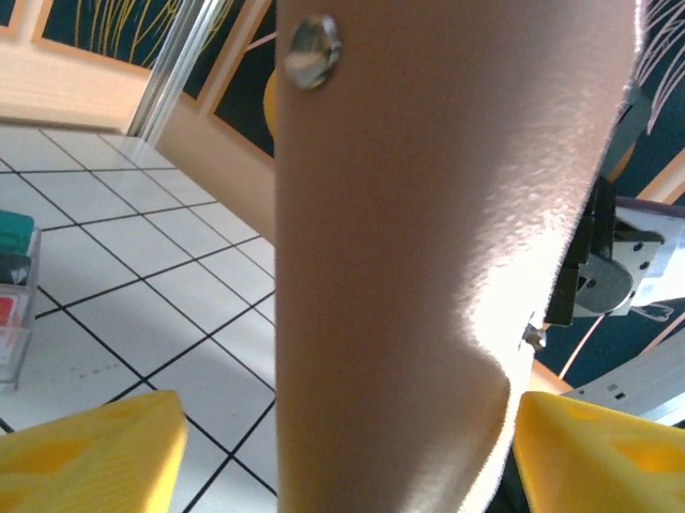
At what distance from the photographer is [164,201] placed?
0.639 meters

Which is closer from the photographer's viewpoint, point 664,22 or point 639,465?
point 639,465

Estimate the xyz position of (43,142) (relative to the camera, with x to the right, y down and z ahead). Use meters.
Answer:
(-0.405, -0.159, 0.571)

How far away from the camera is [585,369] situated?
2.274 ft

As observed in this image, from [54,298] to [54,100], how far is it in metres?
0.407

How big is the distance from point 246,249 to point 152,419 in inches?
23.73

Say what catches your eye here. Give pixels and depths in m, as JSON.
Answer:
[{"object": "card holder", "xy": [428, 214], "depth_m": 0.063}, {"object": "small metal stud", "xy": [310, 49], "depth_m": 0.059}]

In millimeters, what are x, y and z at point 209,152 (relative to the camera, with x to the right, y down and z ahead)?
(-249, -202, 800)

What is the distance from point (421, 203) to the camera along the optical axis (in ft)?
0.206

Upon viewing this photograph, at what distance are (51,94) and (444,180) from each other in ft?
2.444

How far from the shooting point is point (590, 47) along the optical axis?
59 mm

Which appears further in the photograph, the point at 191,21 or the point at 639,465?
the point at 191,21

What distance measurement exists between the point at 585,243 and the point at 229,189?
2.347 ft

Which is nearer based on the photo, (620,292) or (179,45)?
(620,292)

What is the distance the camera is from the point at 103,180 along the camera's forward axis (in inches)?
23.09

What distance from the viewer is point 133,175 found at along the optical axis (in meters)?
0.645

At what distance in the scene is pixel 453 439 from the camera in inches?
2.96

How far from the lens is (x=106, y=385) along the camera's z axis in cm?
34.1
